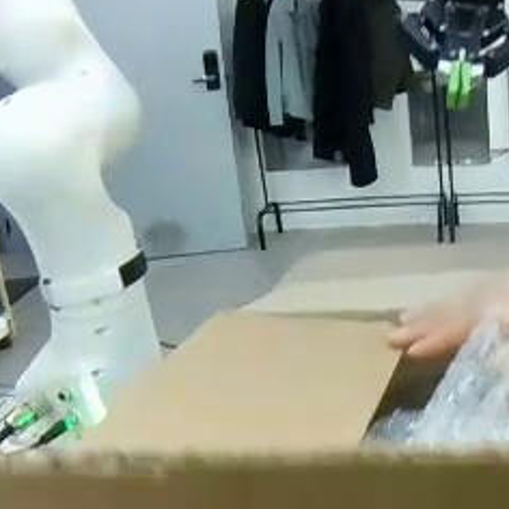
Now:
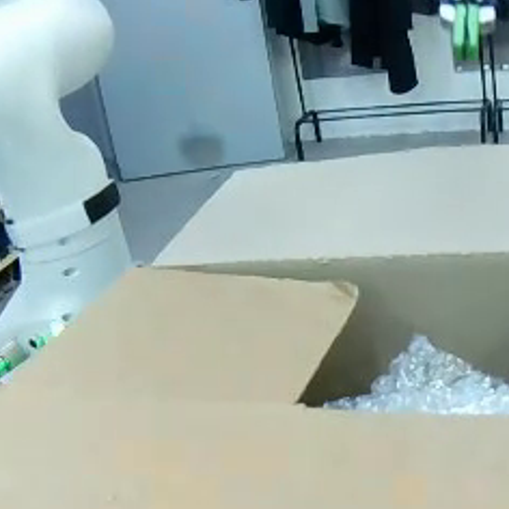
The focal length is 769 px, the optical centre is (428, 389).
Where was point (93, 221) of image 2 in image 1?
[126, 285]
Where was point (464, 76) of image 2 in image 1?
[422, 170]
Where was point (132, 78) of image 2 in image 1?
hidden
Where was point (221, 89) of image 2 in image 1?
[187, 177]
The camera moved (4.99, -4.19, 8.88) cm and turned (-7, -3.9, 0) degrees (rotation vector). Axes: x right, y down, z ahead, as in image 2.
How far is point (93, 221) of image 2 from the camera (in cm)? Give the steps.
Match in image 1: (126, 285)
Lens distortion: too large to triangulate
Estimated depth ≈ 66.5 cm
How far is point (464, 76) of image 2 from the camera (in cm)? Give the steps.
Match in image 1: (422, 170)
Lens distortion: too large to triangulate
Estimated depth ≈ 385.4 cm
